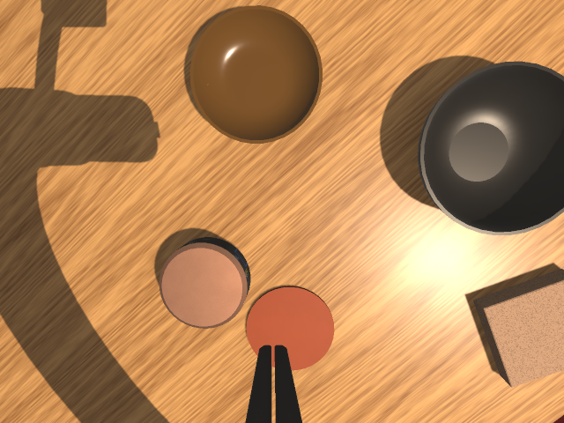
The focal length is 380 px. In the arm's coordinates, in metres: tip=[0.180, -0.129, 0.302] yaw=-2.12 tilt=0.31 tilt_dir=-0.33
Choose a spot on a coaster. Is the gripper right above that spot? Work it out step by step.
Coaster: at (292, 325)
Spot straight below the gripper: (290, 217)
Gap right in the picture ≈ 0.002 m
Gap up in the picture ≈ -0.112 m
Picture right, in the arm's axes = (cos(yaw), sin(yaw)) = (cos(-2.12), sin(-2.12)) = (-0.522, -0.853)
Picture up, in the arm's axes = (-sin(yaw), cos(yaw)) = (0.853, -0.522)
Move = gap right × picture right + gap up × picture up = 0.002 × (-0.522, -0.853) + (-0.112) × (0.853, -0.522) = (-0.097, 0.057) m
Target = tip + move = (0.180, -0.129) + (-0.097, 0.057) = (0.083, -0.072) m
Distance to move = √((-0.097)² + 0.057²) = 0.113 m
Lined up (within 0.02 m)? 0.113 ≥ 0.02, so no
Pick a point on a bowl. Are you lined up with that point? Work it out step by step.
Bowl: at (256, 74)
Spot straight below the gripper: (290, 217)
Gap right in the picture ≈ -0.032 m
Gap up in the picture ≈ 0.138 m
Picture right, in the arm's axes = (cos(yaw), sin(yaw)) = (cos(-2.12), sin(-2.12)) = (-0.522, -0.853)
Picture up, in the arm's axes = (-sin(yaw), cos(yaw)) = (0.853, -0.522)
Move = gap right × picture right + gap up × picture up = -0.032 × (-0.522, -0.853) + 0.138 × (0.853, -0.522) = (0.134, -0.045) m
Target = tip + move = (0.180, -0.129) + (0.134, -0.045) = (0.314, -0.174) m
Distance to move = √(0.134² + (-0.045)²) = 0.141 m
Lined up (within 0.02 m)? 0.141 ≥ 0.02, so no
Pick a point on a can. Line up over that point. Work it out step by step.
Can: at (204, 282)
Spot straight below the gripper: (290, 217)
Gap right in the picture ≈ -0.080 m
Gap up in the picture ≈ -0.057 m
Picture right, in the arm's axes = (cos(yaw), sin(yaw)) = (cos(-2.12), sin(-2.12)) = (-0.522, -0.853)
Picture up, in the arm's axes = (-sin(yaw), cos(yaw)) = (0.853, -0.522)
Move = gap right × picture right + gap up × picture up = -0.080 × (-0.522, -0.853) + (-0.057) × (0.853, -0.522) = (-0.007, 0.098) m
Target = tip + move = (0.180, -0.129) + (-0.007, 0.098) = (0.173, -0.031) m
Distance to move = √((-0.007)² + 0.098²) = 0.098 m
Lined up already (within 0.02 m)? 0.098 ≥ 0.02, so no
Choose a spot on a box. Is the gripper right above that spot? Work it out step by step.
Box: at (526, 328)
Spot straight below the gripper: (290, 217)
Gap right in the picture ≈ 0.226 m
Gap up in the picture ≈ -0.103 m
Picture right, in the arm's axes = (cos(yaw), sin(yaw)) = (cos(-2.12), sin(-2.12)) = (-0.522, -0.853)
Picture up, in the arm's axes = (-sin(yaw), cos(yaw)) = (0.853, -0.522)
Move = gap right × picture right + gap up × picture up = 0.226 × (-0.522, -0.853) + (-0.103) × (0.853, -0.522) = (-0.206, -0.139) m
Target = tip + move = (0.180, -0.129) + (-0.206, -0.139) = (-0.026, -0.268) m
Distance to move = √((-0.206)² + (-0.139)²) = 0.249 m
Lined up (within 0.02 m)? 0.249 ≥ 0.02, so no
